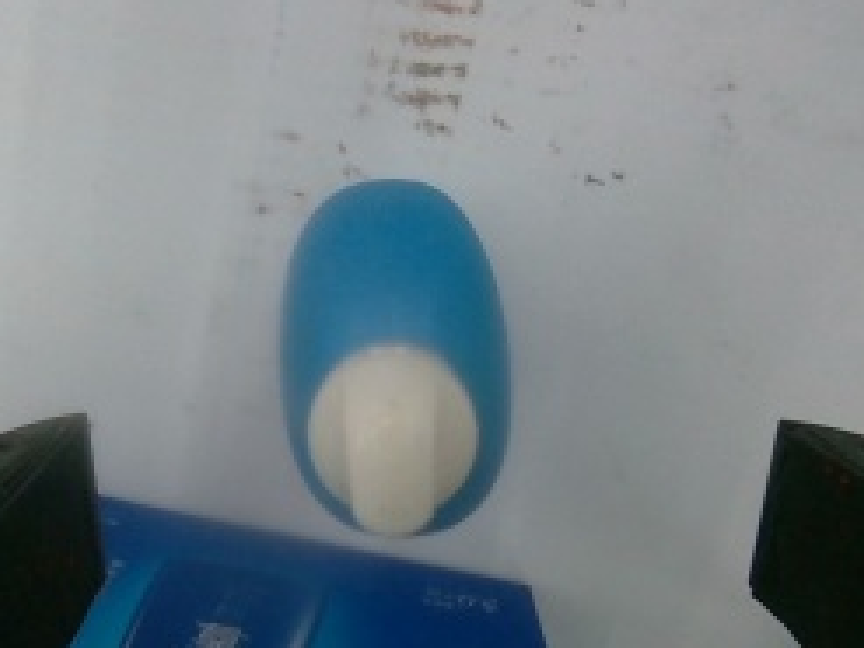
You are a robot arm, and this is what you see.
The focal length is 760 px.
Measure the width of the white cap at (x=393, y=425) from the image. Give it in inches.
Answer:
It's about 1.3 inches across.
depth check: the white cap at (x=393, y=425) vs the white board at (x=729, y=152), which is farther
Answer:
The white board, by depth.
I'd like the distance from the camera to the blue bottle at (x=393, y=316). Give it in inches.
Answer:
Close to 6.2 inches.
